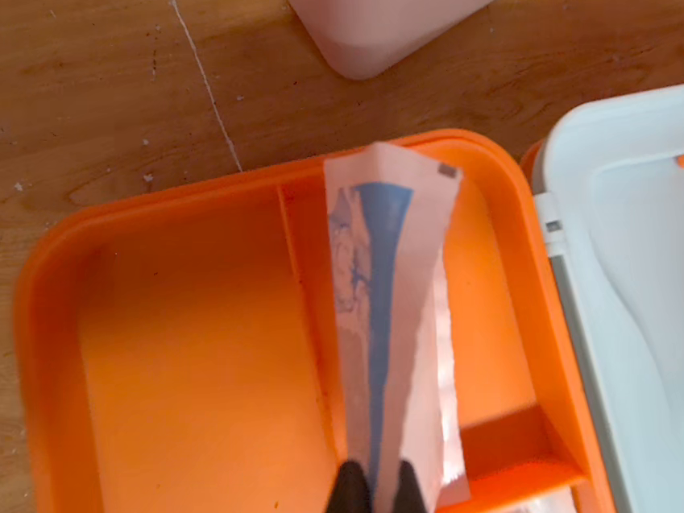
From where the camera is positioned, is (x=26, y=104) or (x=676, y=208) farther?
(x=26, y=104)

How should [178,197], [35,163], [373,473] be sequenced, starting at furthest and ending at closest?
1. [35,163]
2. [178,197]
3. [373,473]

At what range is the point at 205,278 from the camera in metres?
0.189

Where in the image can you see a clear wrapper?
[390,299]

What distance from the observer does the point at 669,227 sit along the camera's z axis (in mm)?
210

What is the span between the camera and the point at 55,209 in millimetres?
291

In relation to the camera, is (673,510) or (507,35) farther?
(507,35)

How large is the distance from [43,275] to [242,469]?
0.272 ft

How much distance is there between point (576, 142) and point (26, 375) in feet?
0.604

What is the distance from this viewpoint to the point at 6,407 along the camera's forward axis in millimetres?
286

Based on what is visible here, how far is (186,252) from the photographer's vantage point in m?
0.188

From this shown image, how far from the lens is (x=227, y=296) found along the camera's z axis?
18.9 centimetres

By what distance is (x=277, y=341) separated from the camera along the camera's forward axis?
0.622 feet

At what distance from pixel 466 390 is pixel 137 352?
110 mm

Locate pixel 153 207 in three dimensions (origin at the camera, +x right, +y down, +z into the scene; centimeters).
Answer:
(-5.5, -1.5, 16.5)

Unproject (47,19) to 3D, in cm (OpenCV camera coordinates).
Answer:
(-15.9, -12.2, 29.4)

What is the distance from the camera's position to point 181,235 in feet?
0.618

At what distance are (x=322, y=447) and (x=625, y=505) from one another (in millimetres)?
98
